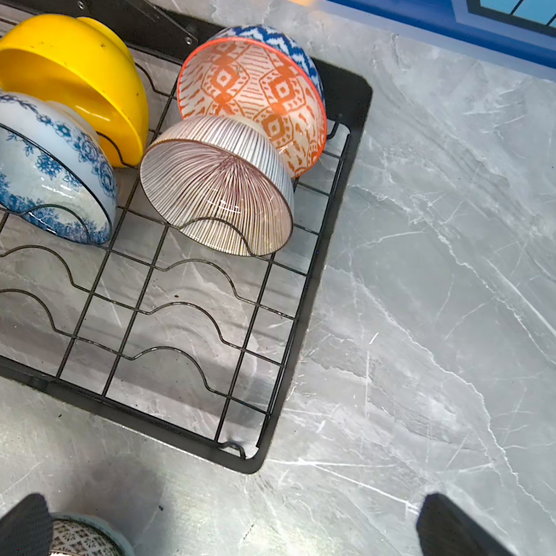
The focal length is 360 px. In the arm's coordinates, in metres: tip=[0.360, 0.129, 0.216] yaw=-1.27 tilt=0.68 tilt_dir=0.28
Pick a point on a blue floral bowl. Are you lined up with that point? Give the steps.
Blue floral bowl: pixel (18, 160)
Where the gripper would land if lowered straight down: (232, 429)
Offset right in the picture: about -0.168 m
Offset up in the picture: about 0.195 m
Picture right, in the arm's axes = (cos(yaw), sin(yaw)) = (cos(-1.27), sin(-1.27)) = (0.296, -0.955)
Picture up, in the arm's axes = (-sin(yaw), cos(yaw)) = (0.955, 0.296)
Move = offset right * picture right + offset up * picture up = -0.168 * (0.296, -0.955) + 0.195 * (0.955, 0.296) = (0.136, 0.218) m
Target = tip + move = (0.360, 0.129) + (0.136, 0.218) = (0.496, 0.347) m
Distance to move = sqrt(0.136^2 + 0.218^2) = 0.257 m
Lined up (within 0.02 m)? 0.257 >= 0.02, so no
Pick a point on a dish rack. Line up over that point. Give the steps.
Dish rack: pixel (157, 330)
Where the gripper would land if lowered straight down: (232, 429)
Offset right in the picture: about -0.063 m
Offset up in the picture: about 0.076 m
Picture right, in the arm's axes = (cos(yaw), sin(yaw)) = (cos(-1.27), sin(-1.27)) = (0.296, -0.955)
Picture up, in the arm's axes = (-sin(yaw), cos(yaw)) = (0.955, 0.296)
Move = offset right * picture right + offset up * picture up = -0.063 * (0.296, -0.955) + 0.076 * (0.955, 0.296) = (0.054, 0.083) m
Target = tip + move = (0.360, 0.129) + (0.054, 0.083) = (0.414, 0.212) m
Distance to move = sqrt(0.054^2 + 0.083^2) = 0.099 m
Lined up before moving (within 0.02 m)? 0.099 >= 0.02, so no
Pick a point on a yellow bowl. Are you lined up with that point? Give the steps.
Yellow bowl: pixel (61, 58)
Where the gripper would land if lowered straight down: (232, 429)
Offset right in the picture: about -0.105 m
Offset up in the picture: about 0.216 m
Picture right, in the arm's axes = (cos(yaw), sin(yaw)) = (cos(-1.27), sin(-1.27)) = (0.296, -0.955)
Picture up, in the arm's axes = (-sin(yaw), cos(yaw)) = (0.955, 0.296)
Move = offset right * picture right + offset up * picture up = -0.105 * (0.296, -0.955) + 0.216 * (0.955, 0.296) = (0.175, 0.164) m
Target = tip + move = (0.360, 0.129) + (0.175, 0.164) = (0.535, 0.293) m
Distance to move = sqrt(0.175^2 + 0.164^2) = 0.240 m
Lined up (within 0.02 m)? 0.240 >= 0.02, so no
